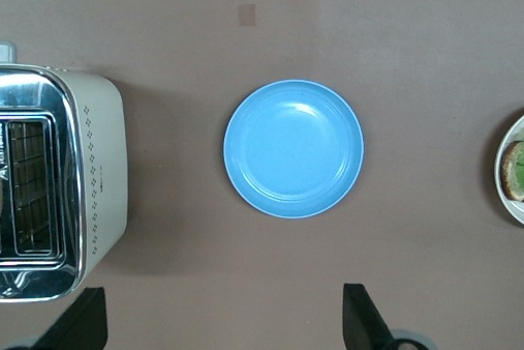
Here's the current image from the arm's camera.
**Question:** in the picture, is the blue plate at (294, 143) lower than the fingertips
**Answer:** Nope.

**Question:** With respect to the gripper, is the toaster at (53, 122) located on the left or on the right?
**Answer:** Should be left.

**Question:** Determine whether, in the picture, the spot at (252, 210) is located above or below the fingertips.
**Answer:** The spot at (252, 210) appears above the fingertips in the picture.

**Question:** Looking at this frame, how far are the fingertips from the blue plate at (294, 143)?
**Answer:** About 16.9 inches straight-line.

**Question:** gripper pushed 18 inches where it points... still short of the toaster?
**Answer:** nope

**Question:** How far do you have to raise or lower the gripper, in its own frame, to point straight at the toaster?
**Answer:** 2.4 inches up relative to the gripper axis.

